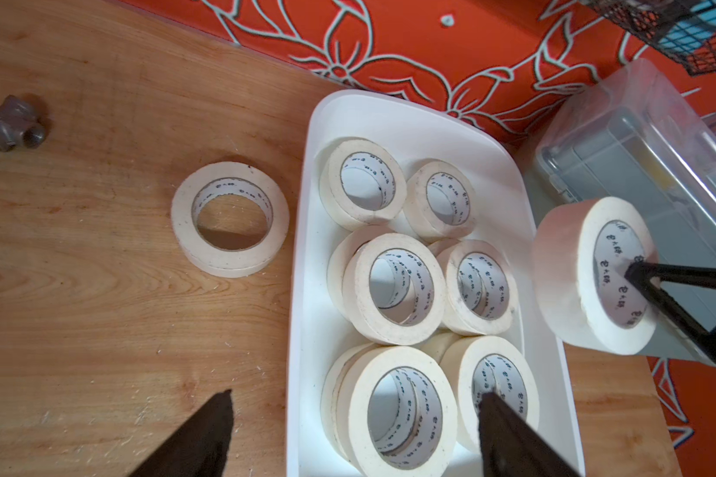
Input: How far should you strafe to line up with the tape roll at (592, 236) (mm)?
Output: right by 189
Input: fingertips to the tape roll at (592, 236), forward component along the gripper's axis only (mm)? Leave out the unit.
Output: 143
